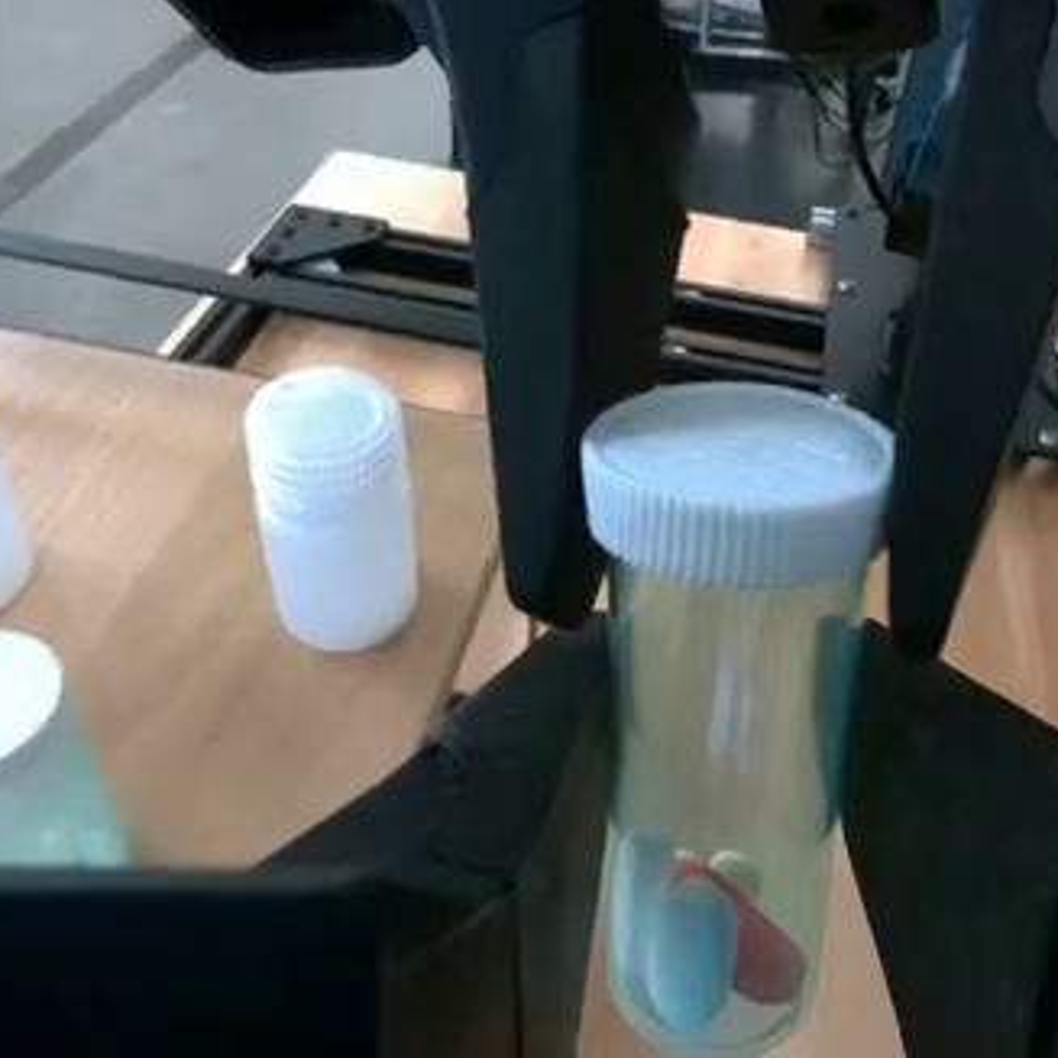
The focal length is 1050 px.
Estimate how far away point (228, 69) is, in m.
2.722
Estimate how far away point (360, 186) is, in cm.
68.2
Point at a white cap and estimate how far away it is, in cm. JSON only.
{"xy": [739, 470], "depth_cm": 8.6}
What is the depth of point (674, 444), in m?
0.090
